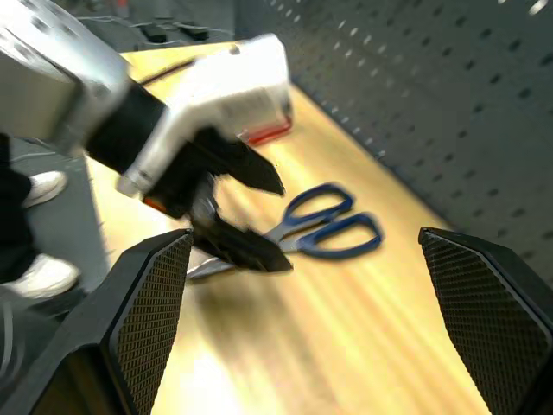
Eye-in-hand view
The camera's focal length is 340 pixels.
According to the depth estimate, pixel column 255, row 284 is 257 millimetres from the camera.
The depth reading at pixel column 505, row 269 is 70 millimetres.
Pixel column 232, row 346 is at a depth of 224 millimetres.
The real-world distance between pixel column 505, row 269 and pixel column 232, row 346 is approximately 189 millimetres.
